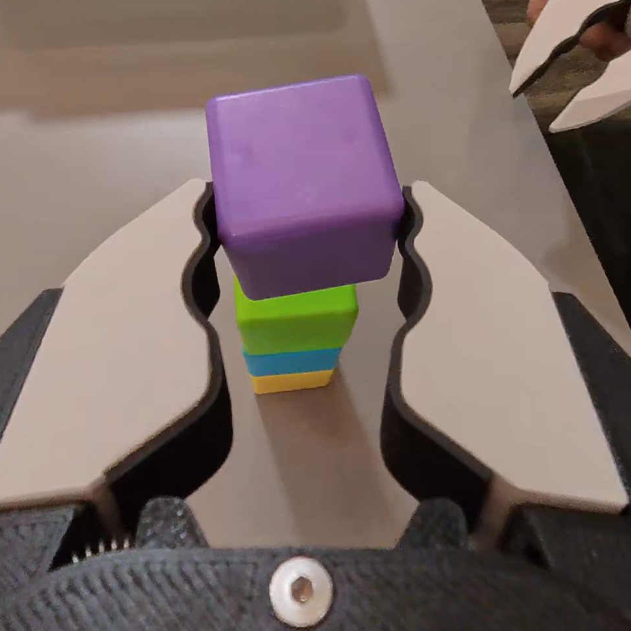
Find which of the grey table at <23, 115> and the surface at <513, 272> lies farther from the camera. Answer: grey table at <23, 115>
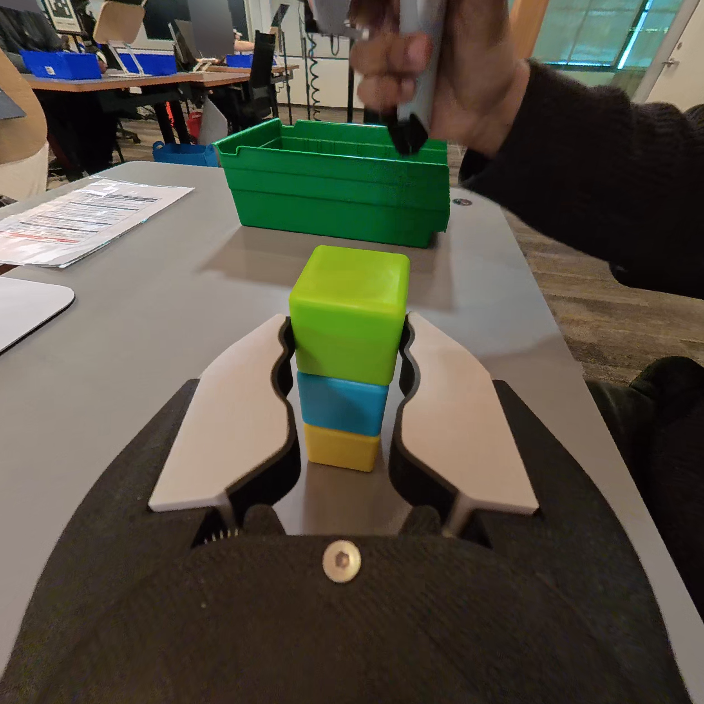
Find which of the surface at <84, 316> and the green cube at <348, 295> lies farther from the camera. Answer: surface at <84, 316>
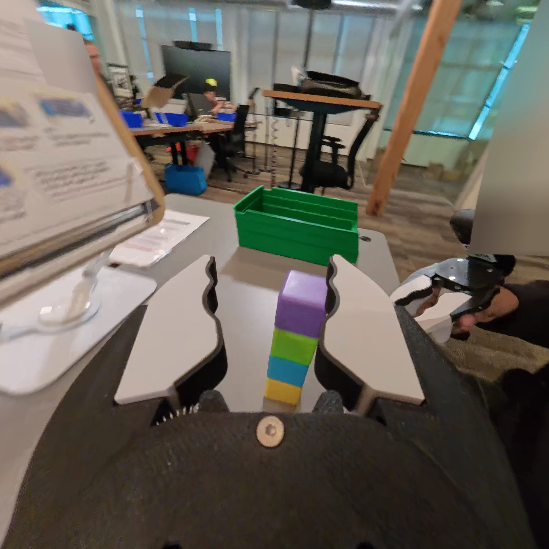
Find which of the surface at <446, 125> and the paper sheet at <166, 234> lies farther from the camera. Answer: surface at <446, 125>
